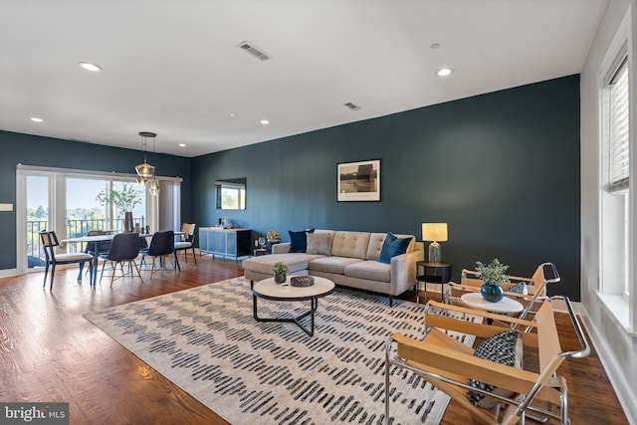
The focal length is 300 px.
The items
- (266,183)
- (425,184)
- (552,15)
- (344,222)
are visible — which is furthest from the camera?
(266,183)

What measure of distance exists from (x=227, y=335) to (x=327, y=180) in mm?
3547

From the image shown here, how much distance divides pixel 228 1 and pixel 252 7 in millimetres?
175

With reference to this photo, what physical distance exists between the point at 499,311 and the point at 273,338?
2.00 meters

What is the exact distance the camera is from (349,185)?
5438 mm

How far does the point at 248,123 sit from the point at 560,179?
4.78 m

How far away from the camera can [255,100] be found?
4238mm

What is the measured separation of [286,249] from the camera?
532 cm

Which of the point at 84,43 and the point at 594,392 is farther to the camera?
the point at 84,43

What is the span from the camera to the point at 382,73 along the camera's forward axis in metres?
3.43

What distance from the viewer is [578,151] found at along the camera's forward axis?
11.4ft

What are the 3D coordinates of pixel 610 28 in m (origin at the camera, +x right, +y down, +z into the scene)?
(2.19, -1.38, 2.22)

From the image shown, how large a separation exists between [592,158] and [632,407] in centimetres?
219

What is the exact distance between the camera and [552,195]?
3641mm

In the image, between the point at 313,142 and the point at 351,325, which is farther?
the point at 313,142

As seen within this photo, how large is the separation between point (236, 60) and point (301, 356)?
295 centimetres

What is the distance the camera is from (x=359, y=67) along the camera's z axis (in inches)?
129

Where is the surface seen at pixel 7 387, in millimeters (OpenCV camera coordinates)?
(-2217, 1249, 2111)

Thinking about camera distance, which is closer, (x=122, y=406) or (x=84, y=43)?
(x=122, y=406)

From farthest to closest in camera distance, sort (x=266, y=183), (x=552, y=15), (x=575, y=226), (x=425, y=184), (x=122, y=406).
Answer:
(x=266, y=183), (x=425, y=184), (x=575, y=226), (x=552, y=15), (x=122, y=406)

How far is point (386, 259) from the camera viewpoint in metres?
4.27

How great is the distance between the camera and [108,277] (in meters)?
5.50

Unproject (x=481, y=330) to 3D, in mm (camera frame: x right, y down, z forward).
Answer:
(1098, 799, 1998)
